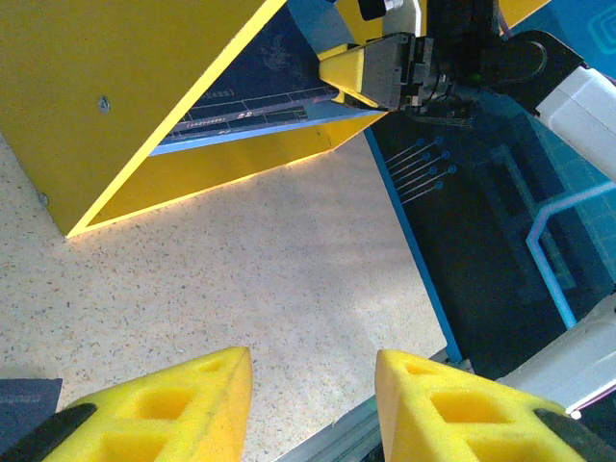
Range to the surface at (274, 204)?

Approximately 532mm.

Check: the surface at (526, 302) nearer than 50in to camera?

Yes.

